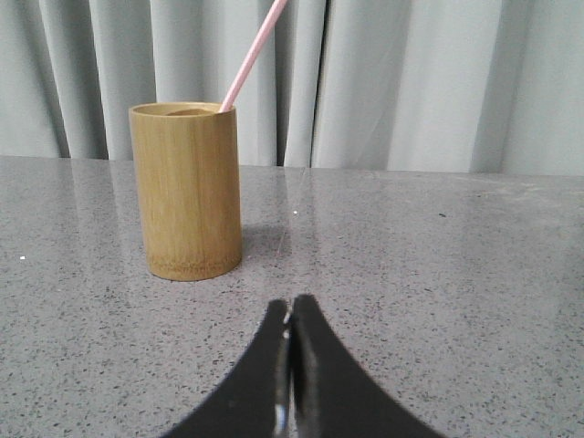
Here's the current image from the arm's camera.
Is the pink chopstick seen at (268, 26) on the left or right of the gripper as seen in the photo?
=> Left
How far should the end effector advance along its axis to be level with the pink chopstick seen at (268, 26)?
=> 27.4 centimeters
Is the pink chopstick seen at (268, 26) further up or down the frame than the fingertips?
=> Up
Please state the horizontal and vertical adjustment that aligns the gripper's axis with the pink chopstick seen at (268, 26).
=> Left by 2.1 centimeters / up by 8.0 centimeters
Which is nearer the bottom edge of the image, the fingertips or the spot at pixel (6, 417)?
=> The spot at pixel (6, 417)
